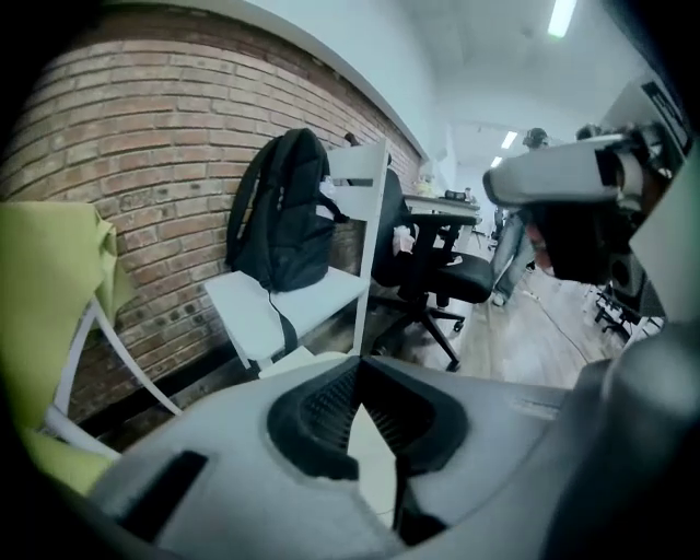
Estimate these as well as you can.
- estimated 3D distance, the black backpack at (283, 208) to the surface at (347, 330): 0.726 metres
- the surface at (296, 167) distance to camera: 0.416 metres
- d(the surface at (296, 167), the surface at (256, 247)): 0.259 metres
